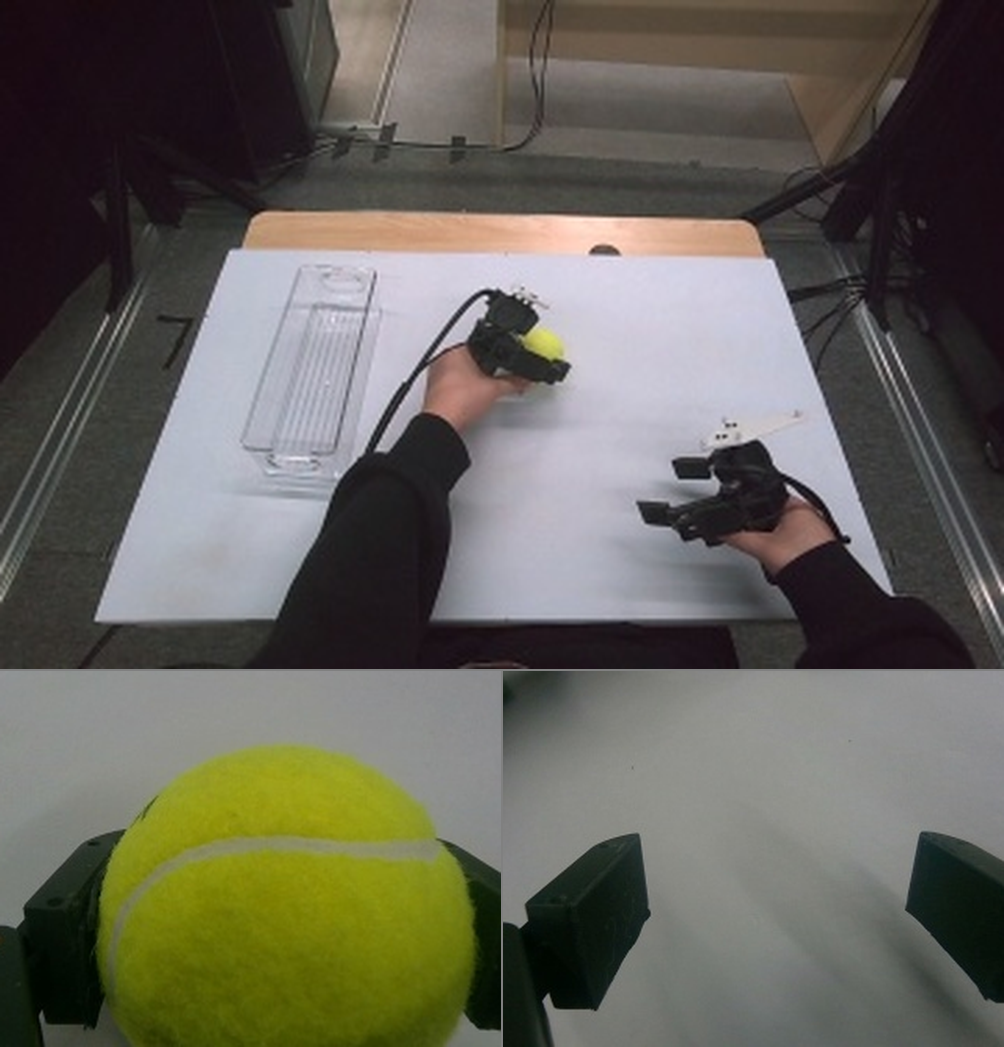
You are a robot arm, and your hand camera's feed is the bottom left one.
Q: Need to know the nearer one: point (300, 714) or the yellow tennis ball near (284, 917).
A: the yellow tennis ball near (284, 917)
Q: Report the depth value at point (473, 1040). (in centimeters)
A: 12.0 cm
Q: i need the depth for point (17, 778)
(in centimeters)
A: 11.2 cm
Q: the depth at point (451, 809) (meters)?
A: 0.148 m
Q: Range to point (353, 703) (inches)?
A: 6.0 in
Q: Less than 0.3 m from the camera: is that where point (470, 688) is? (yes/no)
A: yes
